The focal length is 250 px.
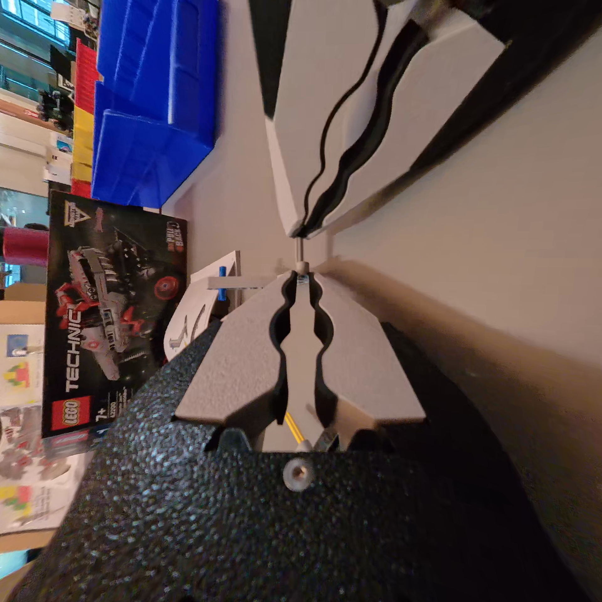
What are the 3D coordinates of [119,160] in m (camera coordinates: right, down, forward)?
(-0.223, -0.173, 0.310)

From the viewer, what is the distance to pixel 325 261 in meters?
0.160

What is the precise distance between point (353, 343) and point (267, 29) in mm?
94

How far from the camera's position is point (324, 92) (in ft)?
0.266

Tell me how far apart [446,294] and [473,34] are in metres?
0.082

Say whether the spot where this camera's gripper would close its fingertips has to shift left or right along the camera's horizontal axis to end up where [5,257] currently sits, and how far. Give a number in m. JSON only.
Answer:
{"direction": "left", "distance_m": 0.447}

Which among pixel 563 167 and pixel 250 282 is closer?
pixel 563 167

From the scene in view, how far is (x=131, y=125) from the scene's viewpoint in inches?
9.72

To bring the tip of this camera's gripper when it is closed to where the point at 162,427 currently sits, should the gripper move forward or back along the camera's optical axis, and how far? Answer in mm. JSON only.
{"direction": "back", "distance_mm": 91}

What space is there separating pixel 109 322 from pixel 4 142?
798.6 centimetres

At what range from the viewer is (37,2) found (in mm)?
4256

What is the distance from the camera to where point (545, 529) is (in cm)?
8.2

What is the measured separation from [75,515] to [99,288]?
316mm

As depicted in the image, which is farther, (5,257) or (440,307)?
(5,257)

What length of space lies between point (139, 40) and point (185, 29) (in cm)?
17.4

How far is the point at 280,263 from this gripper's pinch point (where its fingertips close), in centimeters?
4.8

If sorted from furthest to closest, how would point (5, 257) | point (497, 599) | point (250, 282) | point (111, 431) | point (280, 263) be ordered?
point (5, 257) > point (280, 263) > point (250, 282) > point (111, 431) > point (497, 599)

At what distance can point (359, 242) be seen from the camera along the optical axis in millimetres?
141

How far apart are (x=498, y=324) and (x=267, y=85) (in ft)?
0.374

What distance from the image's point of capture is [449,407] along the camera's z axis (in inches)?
2.63

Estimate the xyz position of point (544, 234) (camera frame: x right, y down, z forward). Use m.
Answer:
(0.082, -0.022, 0.085)

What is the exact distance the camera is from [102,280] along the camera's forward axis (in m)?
0.295

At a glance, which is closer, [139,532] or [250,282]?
[139,532]

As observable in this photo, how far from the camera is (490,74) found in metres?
0.079

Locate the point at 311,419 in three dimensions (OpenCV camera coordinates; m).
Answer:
(0.007, 0.077, 0.165)

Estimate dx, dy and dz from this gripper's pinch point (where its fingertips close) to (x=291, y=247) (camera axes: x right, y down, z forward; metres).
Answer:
(-0.007, -0.025, 0.033)

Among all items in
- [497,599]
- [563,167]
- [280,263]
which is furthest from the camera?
[280,263]
